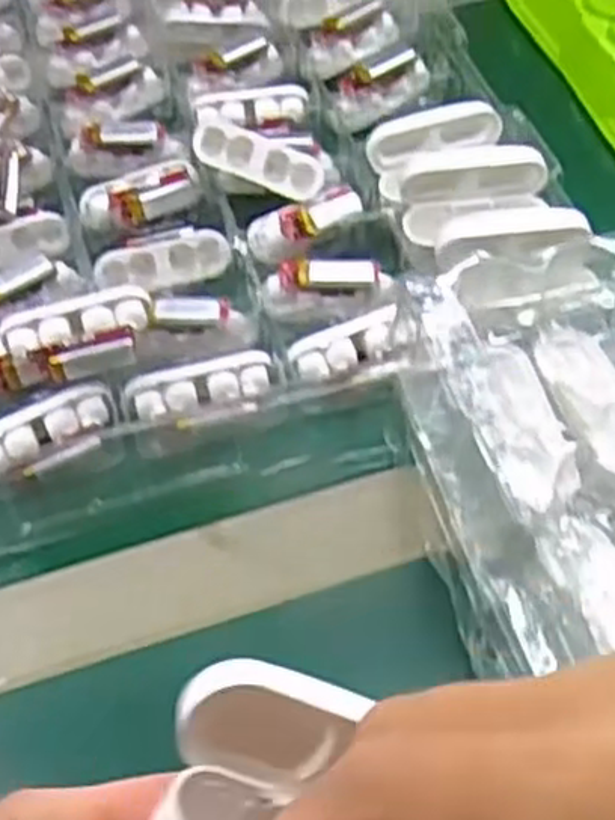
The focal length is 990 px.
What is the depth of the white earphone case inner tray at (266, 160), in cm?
47.8
